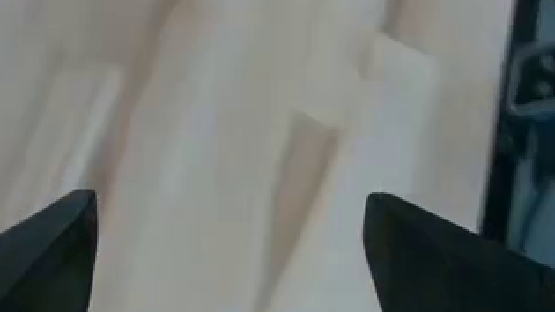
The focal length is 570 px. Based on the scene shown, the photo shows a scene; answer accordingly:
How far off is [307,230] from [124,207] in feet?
0.328

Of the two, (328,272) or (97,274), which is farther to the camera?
(328,272)

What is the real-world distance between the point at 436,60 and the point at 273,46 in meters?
0.112

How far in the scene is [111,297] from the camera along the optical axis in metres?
0.264

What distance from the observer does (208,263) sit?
0.944 ft

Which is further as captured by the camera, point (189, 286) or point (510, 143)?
point (510, 143)

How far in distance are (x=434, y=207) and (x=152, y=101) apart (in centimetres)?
17.7

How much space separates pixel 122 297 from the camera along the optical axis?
266mm

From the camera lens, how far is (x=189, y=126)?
0.294 m

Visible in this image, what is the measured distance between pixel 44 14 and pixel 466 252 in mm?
246

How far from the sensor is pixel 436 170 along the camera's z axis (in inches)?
14.11

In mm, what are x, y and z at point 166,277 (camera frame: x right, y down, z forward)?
(-55, 59, 277)

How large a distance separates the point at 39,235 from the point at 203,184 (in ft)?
0.698

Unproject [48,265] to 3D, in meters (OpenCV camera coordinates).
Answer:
(-0.031, 0.015, 0.074)

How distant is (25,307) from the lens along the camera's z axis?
6.7 cm

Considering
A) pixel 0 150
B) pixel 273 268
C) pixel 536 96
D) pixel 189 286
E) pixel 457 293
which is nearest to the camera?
pixel 457 293

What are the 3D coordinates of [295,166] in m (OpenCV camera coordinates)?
(0.008, 0.005, 0.317)

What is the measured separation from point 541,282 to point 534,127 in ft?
1.046

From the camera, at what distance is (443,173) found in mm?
360

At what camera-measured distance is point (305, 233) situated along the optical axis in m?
0.314

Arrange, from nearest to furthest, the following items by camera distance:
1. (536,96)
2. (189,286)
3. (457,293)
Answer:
(457,293)
(189,286)
(536,96)

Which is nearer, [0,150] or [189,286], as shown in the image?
[0,150]

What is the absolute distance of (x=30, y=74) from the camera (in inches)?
10.28
